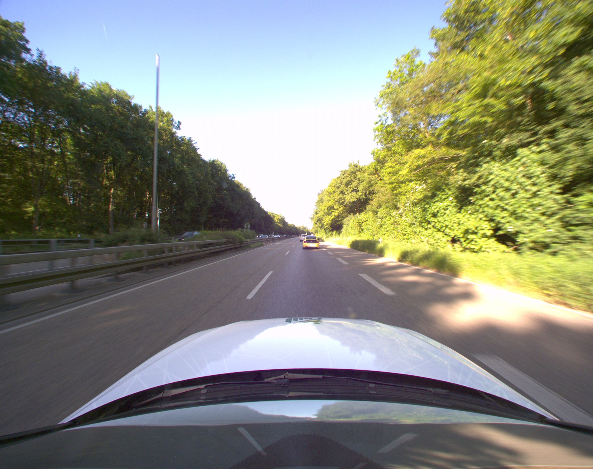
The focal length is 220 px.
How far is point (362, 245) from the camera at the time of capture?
69.9ft

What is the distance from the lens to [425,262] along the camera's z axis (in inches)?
408

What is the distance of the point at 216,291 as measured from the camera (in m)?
6.02

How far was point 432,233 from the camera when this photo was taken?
48.1 feet

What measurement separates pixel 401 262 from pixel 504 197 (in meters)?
5.21

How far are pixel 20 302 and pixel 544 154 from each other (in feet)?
52.7

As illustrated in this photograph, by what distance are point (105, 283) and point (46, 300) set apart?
1.77 m

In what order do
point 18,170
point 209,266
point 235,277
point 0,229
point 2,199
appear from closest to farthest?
1. point 235,277
2. point 209,266
3. point 0,229
4. point 2,199
5. point 18,170

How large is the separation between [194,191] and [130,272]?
118 feet

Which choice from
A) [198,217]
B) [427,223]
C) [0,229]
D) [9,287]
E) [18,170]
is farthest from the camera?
[198,217]

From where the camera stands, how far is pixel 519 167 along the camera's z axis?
893 centimetres

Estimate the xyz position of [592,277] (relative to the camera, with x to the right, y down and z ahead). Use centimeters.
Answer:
(585, 88, 444)

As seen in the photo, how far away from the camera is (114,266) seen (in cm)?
672

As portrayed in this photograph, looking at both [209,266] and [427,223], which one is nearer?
[209,266]

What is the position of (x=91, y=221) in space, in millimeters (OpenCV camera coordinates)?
(-24876, -1423, 26409)

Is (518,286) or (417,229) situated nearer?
(518,286)

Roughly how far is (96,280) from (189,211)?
38857 millimetres

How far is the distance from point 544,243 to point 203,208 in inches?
2046

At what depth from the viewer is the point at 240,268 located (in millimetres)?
10052

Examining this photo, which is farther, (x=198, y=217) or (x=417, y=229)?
(x=198, y=217)

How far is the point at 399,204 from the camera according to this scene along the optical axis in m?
23.6

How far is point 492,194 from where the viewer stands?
1006 centimetres

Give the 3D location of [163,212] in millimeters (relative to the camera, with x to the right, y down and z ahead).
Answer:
(-23789, -3565, 38533)
